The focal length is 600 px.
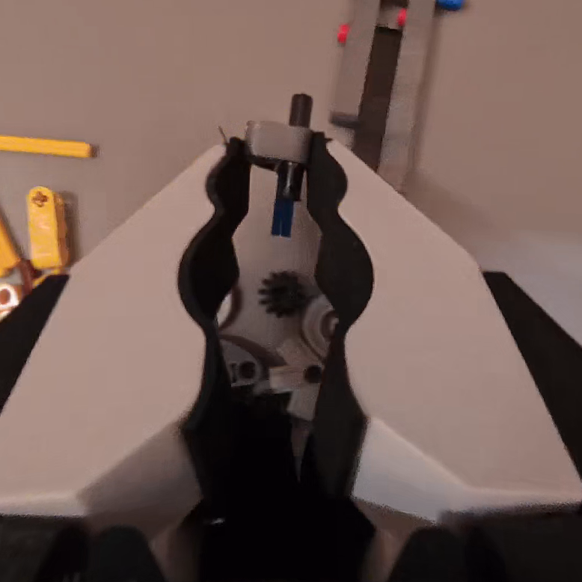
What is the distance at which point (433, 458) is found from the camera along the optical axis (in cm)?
7.1

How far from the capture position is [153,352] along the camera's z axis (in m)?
0.08

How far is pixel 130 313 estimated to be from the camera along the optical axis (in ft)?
0.29

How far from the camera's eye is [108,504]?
6.7 cm

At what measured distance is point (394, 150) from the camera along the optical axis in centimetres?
17.1
